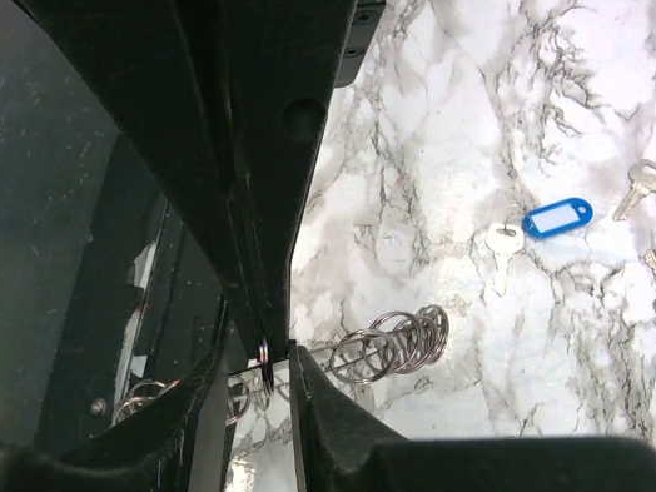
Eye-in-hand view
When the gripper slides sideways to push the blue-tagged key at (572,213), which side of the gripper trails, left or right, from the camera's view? left
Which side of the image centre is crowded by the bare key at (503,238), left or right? right
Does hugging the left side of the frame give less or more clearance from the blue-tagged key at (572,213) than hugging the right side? more
